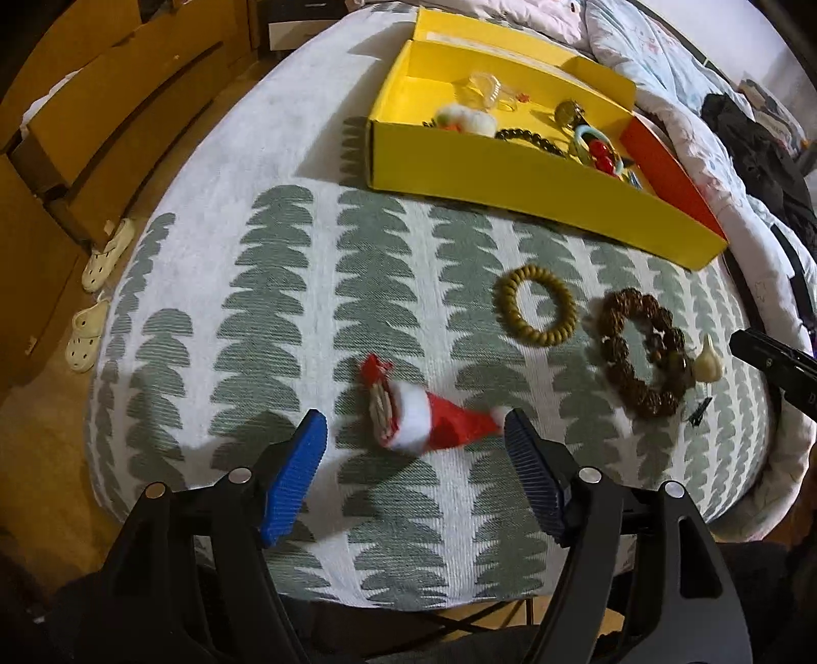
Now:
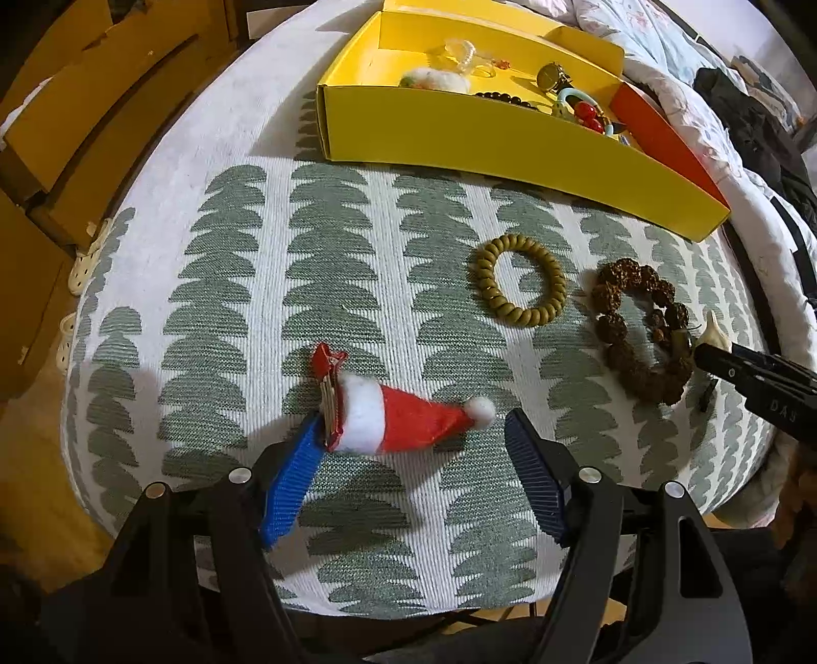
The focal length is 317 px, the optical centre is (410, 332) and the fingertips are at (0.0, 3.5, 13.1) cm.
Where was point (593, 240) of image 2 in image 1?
[601, 271]
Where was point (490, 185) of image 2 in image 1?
[513, 219]
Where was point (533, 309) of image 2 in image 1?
[549, 331]
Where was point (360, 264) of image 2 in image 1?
[402, 286]
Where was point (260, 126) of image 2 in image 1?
[304, 148]
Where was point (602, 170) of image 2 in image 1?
[612, 209]
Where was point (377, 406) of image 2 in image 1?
[425, 409]
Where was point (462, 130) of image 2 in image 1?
[494, 171]
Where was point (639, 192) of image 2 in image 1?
[644, 228]
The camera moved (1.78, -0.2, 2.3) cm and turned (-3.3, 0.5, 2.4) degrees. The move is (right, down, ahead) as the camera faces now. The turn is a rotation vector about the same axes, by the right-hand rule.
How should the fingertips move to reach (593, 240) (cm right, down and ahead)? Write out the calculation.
Same point in image 1: (601, 271)
Lens distortion: too large to triangulate
Depth by eye ≈ 18.9 cm
Right of the camera ≈ 12.9 cm
Down from the camera ≈ -6.4 cm
Offset = (right, down, depth) − fingertips = (12.9, -6.4, 18.9) − (0.0, 3.5, 13.1) = (12.9, -9.9, 5.8) cm
Between the fingers? no
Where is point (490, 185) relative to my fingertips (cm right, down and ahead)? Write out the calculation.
Same point in image 1: (513, 219)
Lens distortion: significant, but it mostly cancels in the depth
Corrected for the turn = (513, 219) rotated by (3.3, -0.5, -2.4) degrees = (507, 194)
Shift in x = 507 − 490 = 17 px
Pixels from centre = 507 − 410 = 97 px
Depth = (focal length × move right − pixels from centre × move ahead) / shift = (317 × 1.78 − 97 × 2.3) / 17 = (564.26 − 223.1) / 17 = 341.16 / 17 = 20.1 cm
Right of the camera ≈ 5.6 cm
Down from the camera ≈ -10.3 cm
Offset = (right, down, depth) − fingertips = (5.6, -10.3, 20.1) − (0.0, 3.5, 13.1) = (5.6, -13.8, 7.0) cm
Between the fingers? no
